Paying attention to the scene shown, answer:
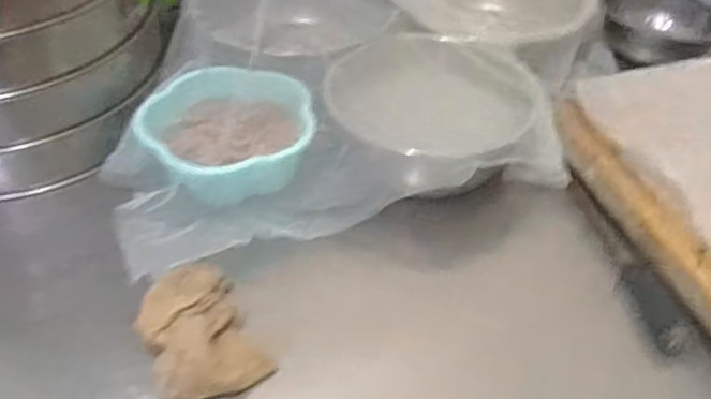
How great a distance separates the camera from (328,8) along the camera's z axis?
125.3 centimetres

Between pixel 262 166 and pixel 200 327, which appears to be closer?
pixel 200 327

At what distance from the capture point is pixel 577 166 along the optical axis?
105.5 cm

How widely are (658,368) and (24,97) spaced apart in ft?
3.248

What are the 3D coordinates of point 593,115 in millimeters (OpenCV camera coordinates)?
(383, -135, 1075)

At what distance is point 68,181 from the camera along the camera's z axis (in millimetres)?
1120

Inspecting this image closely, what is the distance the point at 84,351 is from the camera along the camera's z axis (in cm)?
120.8

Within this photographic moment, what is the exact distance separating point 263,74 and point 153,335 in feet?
1.581

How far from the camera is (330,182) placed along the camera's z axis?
988 millimetres

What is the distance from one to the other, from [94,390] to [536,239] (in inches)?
33.16

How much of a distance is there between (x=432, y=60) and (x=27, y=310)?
0.809 m

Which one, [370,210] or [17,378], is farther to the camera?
[17,378]

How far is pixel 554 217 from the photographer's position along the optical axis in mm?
1046

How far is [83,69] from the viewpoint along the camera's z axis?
41.06 inches

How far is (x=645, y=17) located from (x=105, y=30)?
3.502 feet

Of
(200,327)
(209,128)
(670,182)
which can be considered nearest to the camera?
(200,327)

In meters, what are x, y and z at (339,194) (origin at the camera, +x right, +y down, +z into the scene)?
(-0.024, -0.007, 0.994)

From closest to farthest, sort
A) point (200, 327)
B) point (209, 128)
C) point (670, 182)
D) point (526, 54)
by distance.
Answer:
point (200, 327), point (670, 182), point (209, 128), point (526, 54)

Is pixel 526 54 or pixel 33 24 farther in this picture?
pixel 526 54

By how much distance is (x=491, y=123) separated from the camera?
1103mm

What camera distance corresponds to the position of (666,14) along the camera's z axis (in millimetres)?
1397

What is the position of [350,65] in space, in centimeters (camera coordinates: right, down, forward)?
(-0.9, -21.8, 109.2)

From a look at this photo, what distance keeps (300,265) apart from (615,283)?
448 mm
